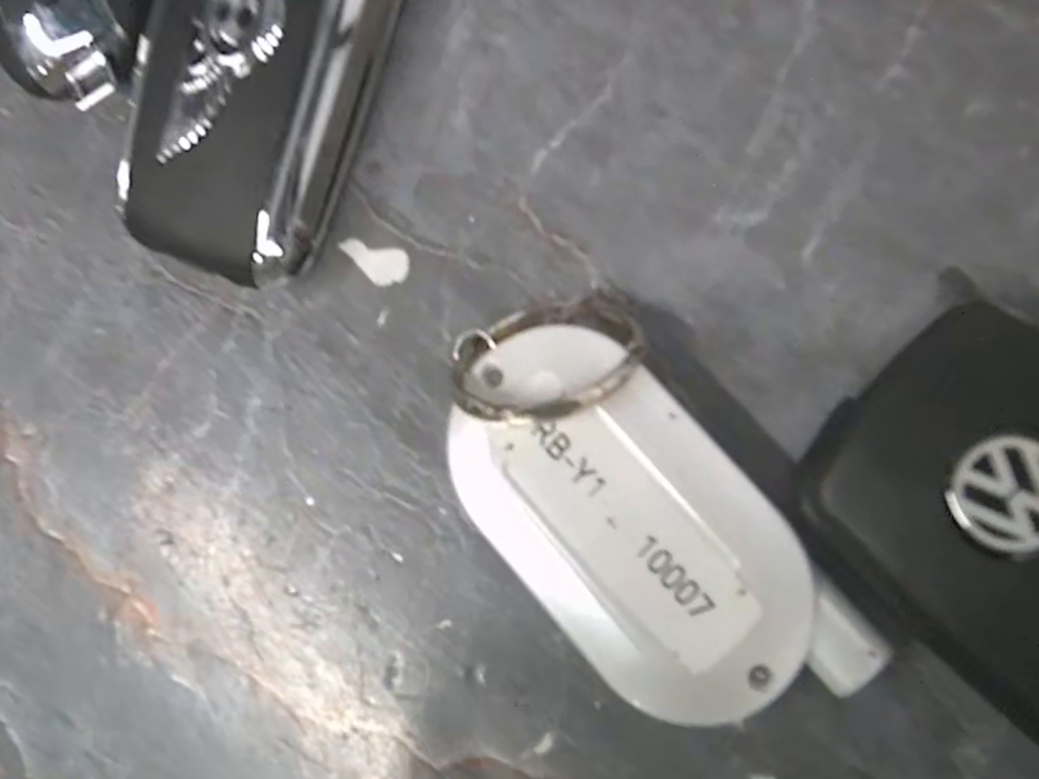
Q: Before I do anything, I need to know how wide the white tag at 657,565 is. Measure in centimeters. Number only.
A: 1.5
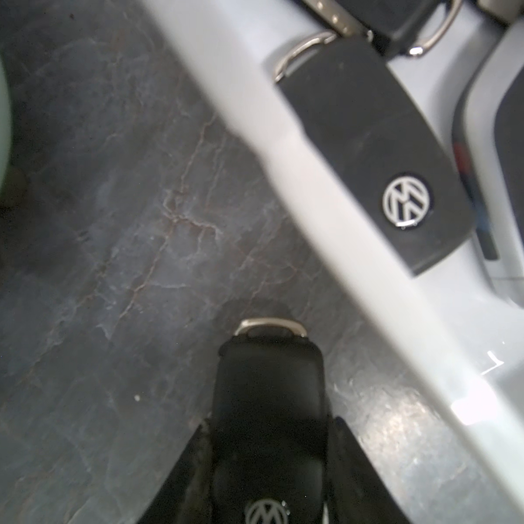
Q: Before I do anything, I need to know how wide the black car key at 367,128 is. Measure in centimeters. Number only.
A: 2.6
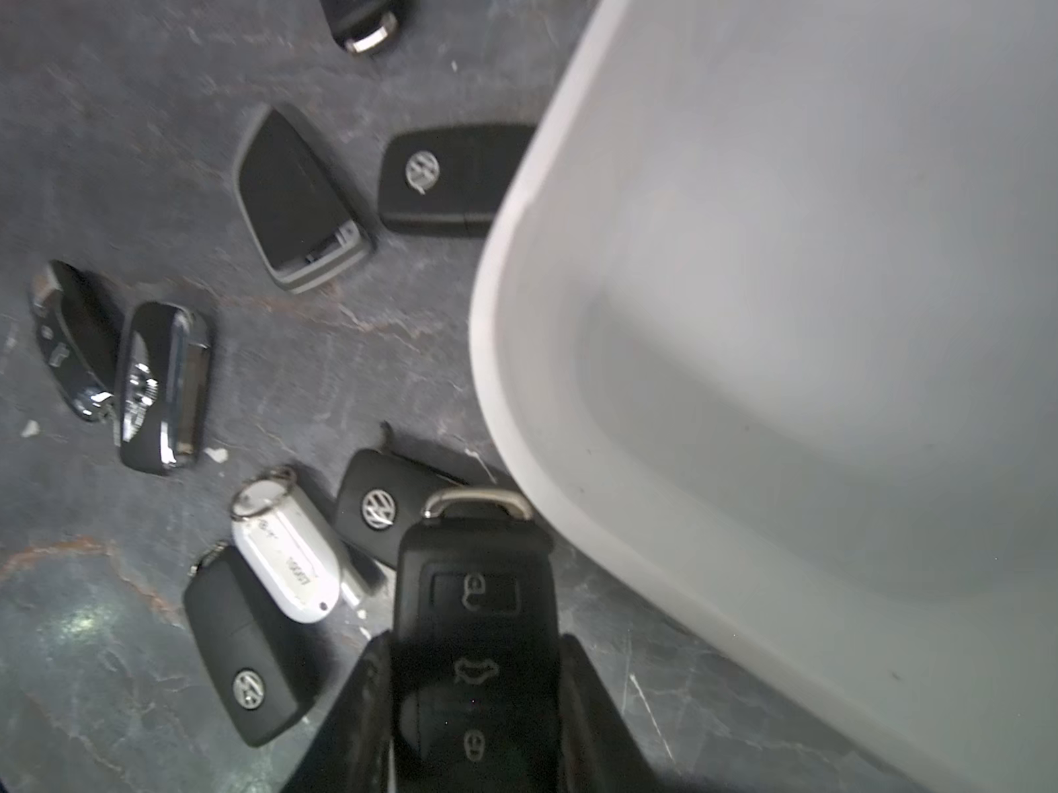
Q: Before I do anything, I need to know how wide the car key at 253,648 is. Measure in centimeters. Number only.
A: 3.5
